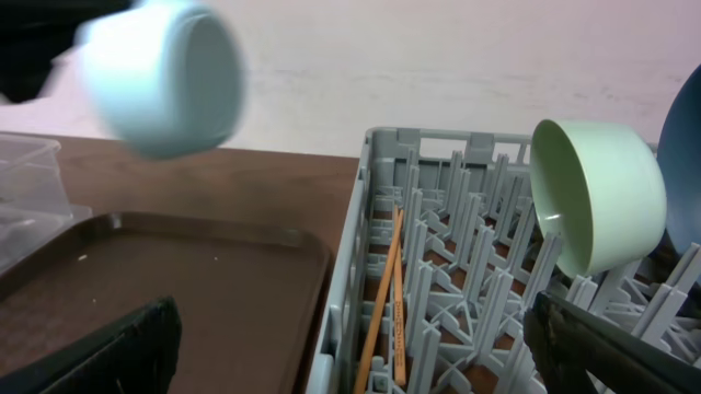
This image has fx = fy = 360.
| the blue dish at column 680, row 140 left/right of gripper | Right. |
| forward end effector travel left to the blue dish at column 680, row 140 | 9 in. |
